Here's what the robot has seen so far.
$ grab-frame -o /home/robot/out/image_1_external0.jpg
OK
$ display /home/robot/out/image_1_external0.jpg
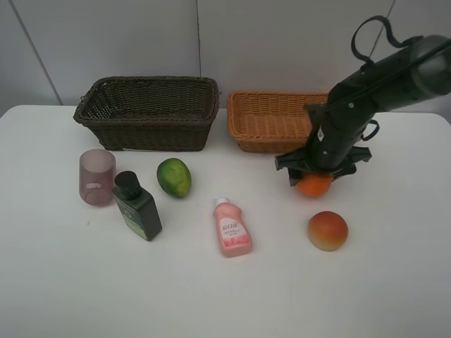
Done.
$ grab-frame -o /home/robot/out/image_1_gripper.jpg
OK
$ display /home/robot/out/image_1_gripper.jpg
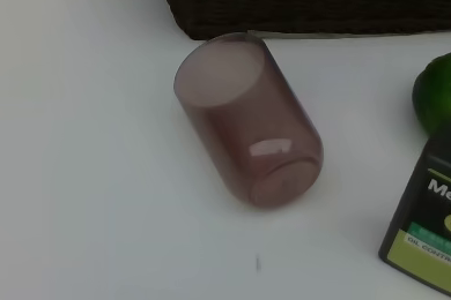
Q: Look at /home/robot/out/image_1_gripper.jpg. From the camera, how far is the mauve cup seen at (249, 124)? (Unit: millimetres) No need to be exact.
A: 408 mm
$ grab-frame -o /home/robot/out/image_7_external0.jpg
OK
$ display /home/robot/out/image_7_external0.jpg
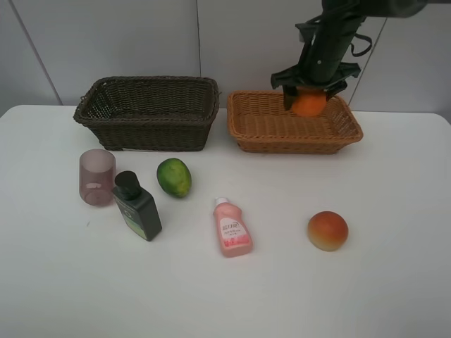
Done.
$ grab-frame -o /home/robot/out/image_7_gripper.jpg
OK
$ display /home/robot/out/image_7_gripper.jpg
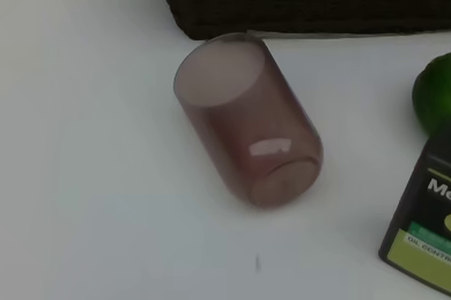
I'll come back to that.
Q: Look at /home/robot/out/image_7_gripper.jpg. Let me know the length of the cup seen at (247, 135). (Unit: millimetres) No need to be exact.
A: 112 mm
